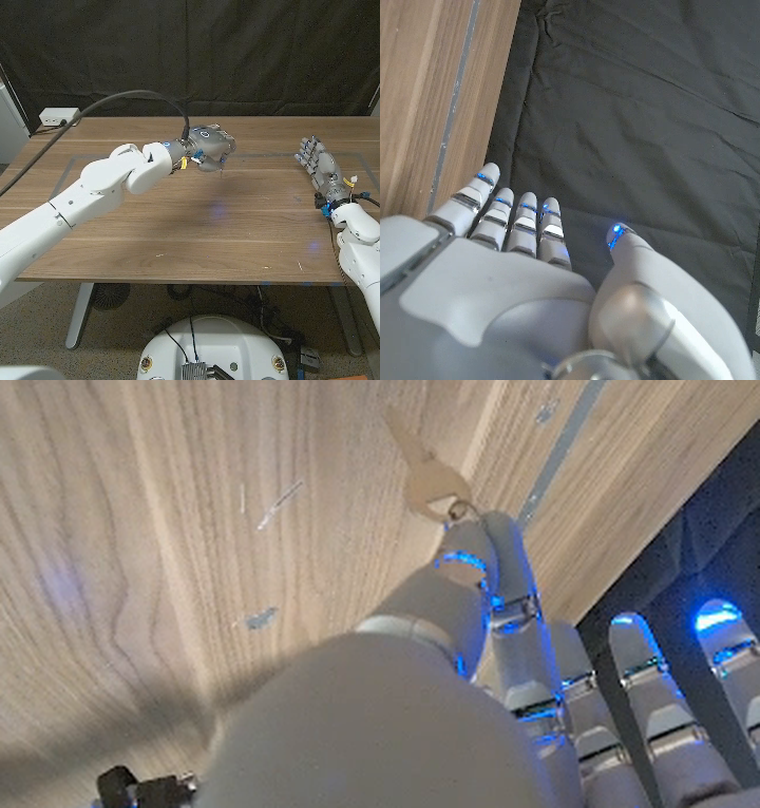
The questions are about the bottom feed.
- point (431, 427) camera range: 31 cm
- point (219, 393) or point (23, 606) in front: point (219, 393)
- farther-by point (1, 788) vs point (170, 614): 8 cm
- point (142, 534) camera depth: 30 cm
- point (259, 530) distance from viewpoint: 32 cm
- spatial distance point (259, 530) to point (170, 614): 8 cm
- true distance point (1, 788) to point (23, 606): 20 cm
